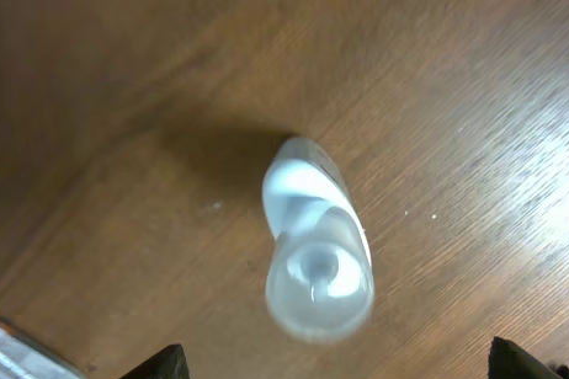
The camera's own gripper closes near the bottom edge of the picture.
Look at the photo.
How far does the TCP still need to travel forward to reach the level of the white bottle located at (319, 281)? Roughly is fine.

4 centimetres.

